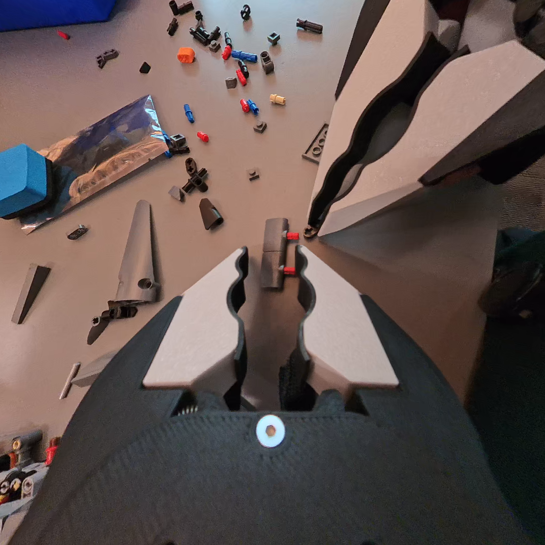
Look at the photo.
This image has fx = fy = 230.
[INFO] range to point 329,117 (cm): 17.4
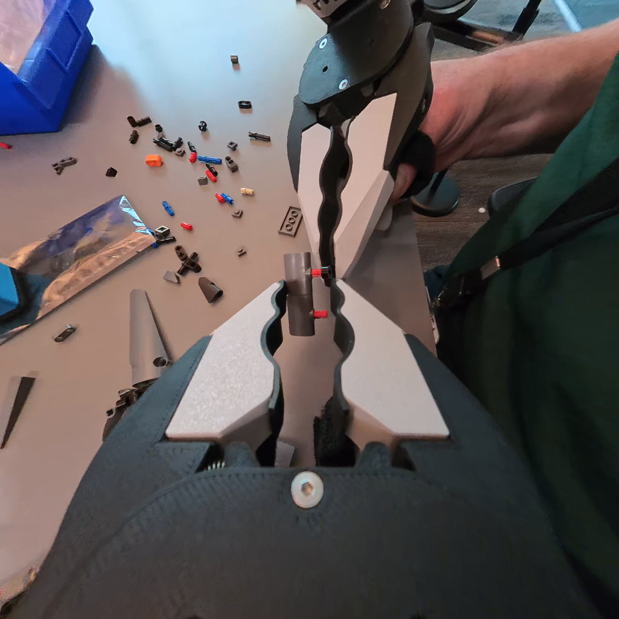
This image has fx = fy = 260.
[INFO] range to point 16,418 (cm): 18.6
